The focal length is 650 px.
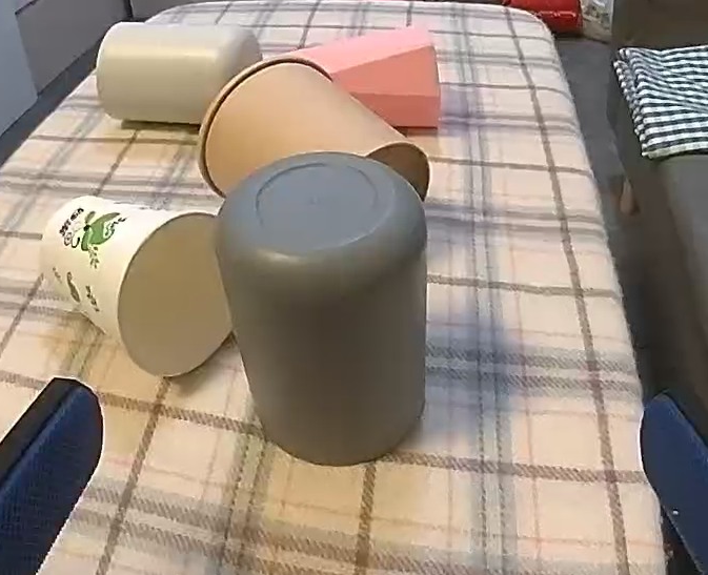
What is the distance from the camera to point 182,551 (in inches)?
8.67

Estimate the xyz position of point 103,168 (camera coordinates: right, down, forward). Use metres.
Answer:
(-0.166, -0.075, 0.401)

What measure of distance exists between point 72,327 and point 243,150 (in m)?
0.12

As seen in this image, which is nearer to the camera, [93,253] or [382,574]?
[382,574]

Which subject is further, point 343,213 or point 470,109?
point 470,109

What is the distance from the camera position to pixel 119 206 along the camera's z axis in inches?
10.73

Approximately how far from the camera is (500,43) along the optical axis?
0.51m

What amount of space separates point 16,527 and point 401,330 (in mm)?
145

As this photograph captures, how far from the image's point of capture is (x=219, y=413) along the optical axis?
0.27 metres

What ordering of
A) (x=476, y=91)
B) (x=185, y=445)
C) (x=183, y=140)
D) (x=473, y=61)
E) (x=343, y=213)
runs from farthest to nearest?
(x=473, y=61), (x=476, y=91), (x=183, y=140), (x=185, y=445), (x=343, y=213)

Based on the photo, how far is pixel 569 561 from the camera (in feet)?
0.69

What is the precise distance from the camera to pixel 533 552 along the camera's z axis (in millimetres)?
214

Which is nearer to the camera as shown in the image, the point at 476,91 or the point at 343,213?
the point at 343,213

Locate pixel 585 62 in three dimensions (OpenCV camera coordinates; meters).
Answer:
(0.633, -0.602, 1.613)

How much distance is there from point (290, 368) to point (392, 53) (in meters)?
0.24

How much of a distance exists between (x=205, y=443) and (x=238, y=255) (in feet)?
0.33

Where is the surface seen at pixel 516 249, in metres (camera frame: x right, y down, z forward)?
(0.084, -0.019, 0.330)

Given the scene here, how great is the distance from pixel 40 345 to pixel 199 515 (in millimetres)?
126

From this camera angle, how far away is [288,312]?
0.625ft

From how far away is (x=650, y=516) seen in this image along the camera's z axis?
21.7cm

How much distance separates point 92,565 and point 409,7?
54.5 centimetres

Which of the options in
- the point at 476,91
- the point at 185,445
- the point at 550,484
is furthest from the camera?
the point at 476,91

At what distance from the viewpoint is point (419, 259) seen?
0.654ft
